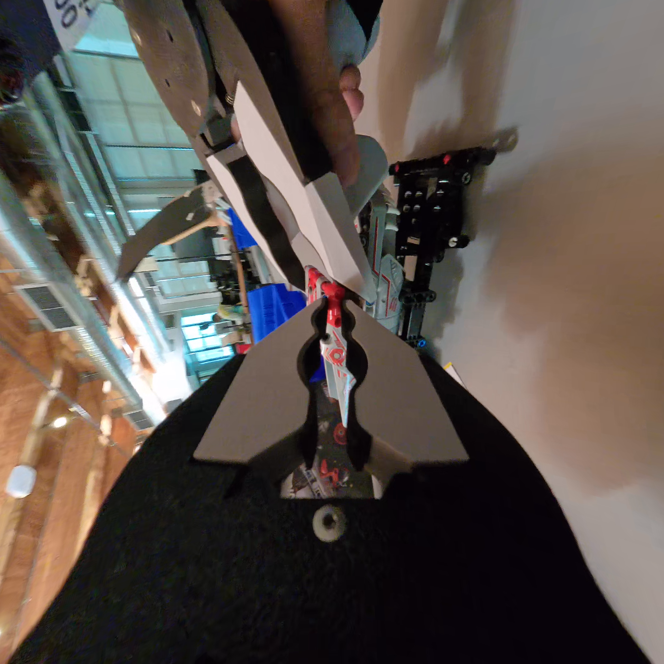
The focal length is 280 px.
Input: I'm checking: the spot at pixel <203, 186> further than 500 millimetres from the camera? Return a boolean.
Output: True
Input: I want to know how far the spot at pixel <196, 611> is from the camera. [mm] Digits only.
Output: 40
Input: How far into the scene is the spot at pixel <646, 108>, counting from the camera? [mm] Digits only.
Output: 93
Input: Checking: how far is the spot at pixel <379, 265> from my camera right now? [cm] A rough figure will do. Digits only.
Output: 16
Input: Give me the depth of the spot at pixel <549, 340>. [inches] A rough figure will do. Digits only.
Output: 5
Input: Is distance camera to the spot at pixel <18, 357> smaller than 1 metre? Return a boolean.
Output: False
